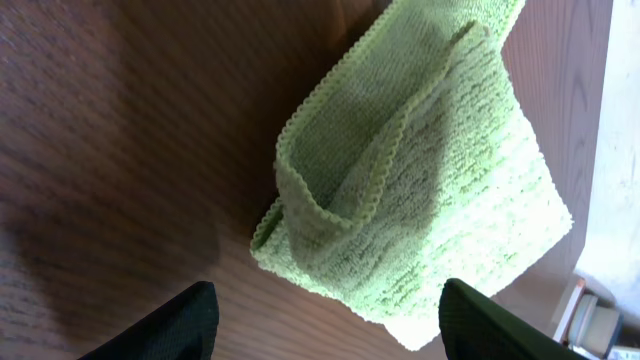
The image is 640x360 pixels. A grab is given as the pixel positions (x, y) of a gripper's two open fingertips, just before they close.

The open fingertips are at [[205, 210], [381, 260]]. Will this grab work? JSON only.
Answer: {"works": false, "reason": "slips"}

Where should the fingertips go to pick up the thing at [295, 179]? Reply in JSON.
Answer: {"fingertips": [[275, 131], [392, 191]]}

